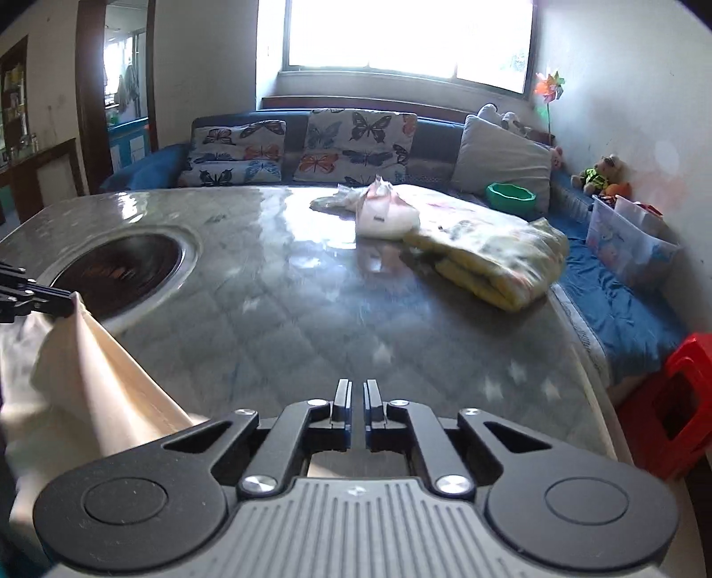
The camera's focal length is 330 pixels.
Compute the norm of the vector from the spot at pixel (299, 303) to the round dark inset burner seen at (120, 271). 0.28m
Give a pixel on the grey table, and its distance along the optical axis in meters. (312, 311), 0.33m
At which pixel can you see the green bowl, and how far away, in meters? (512, 196), 1.54m
